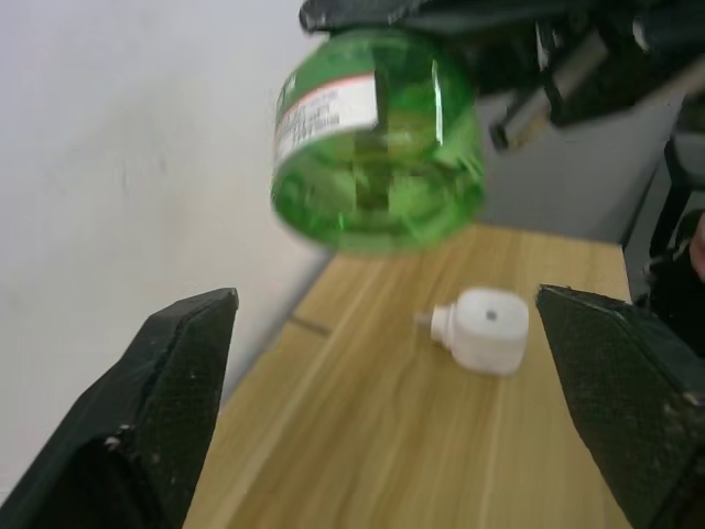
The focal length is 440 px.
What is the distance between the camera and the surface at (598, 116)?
12.3 cm.
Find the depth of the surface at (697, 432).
5.7 cm.
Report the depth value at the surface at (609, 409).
7.5 cm.
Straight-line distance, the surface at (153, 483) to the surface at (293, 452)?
29.9 cm.
